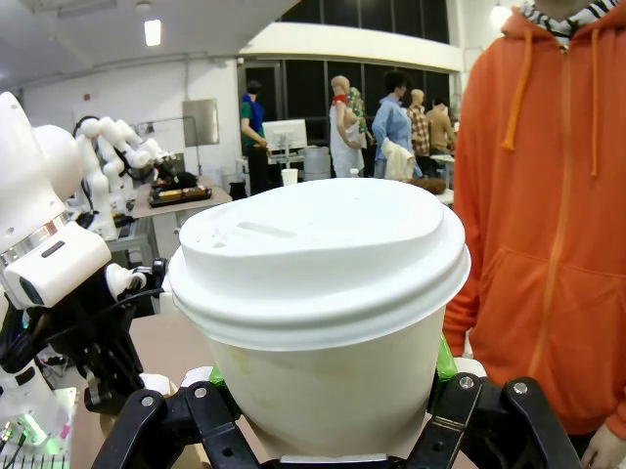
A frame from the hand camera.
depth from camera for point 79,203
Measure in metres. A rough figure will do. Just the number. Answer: 2.5
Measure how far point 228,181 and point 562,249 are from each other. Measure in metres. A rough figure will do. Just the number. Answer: 5.9
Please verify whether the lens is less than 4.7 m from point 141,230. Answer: yes
